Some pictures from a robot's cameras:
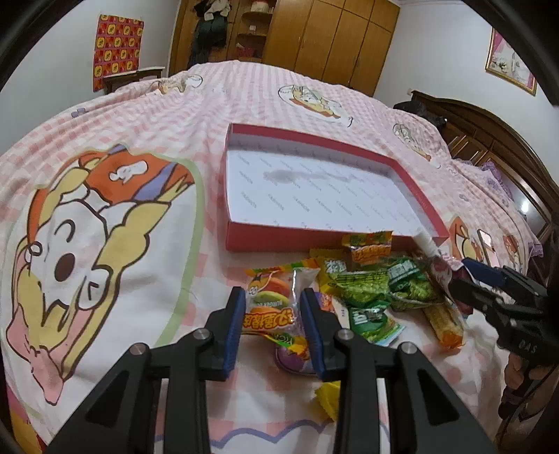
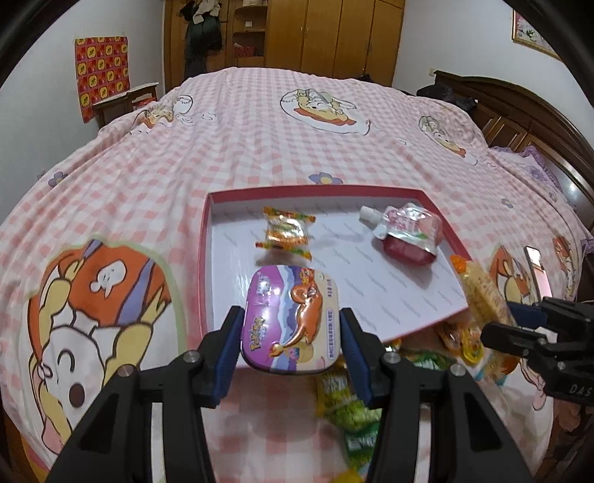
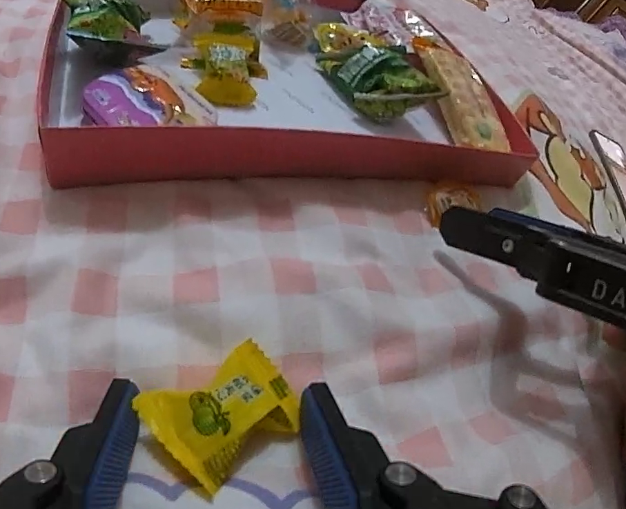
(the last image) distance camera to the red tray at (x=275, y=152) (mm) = 170
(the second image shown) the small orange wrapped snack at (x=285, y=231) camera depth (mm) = 211
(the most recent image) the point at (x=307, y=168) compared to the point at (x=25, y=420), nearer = point at (x=25, y=420)
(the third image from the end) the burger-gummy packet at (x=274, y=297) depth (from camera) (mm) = 107
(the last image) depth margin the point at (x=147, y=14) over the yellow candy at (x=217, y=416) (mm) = 109
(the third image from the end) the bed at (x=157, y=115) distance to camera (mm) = 308
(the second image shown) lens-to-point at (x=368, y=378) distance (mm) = 70
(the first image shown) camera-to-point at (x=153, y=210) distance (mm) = 155
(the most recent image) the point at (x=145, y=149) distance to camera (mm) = 145
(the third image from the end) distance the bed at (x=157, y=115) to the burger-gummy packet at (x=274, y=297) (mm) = 391
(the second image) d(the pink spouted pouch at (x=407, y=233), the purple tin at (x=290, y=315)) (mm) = 171
